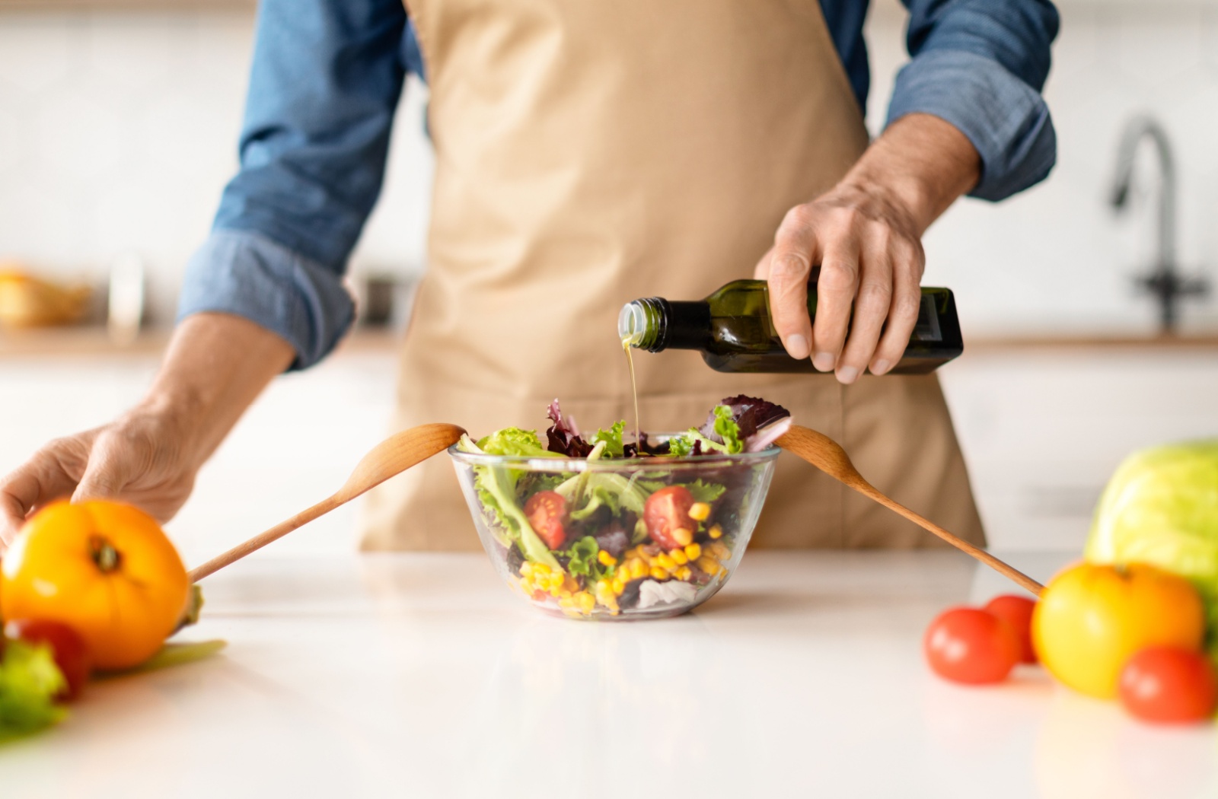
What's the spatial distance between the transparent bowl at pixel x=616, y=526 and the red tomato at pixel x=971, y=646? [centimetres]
21.4

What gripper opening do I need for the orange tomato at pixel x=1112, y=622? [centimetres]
8.7

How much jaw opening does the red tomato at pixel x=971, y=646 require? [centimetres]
5.1

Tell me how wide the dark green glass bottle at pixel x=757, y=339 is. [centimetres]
6.4

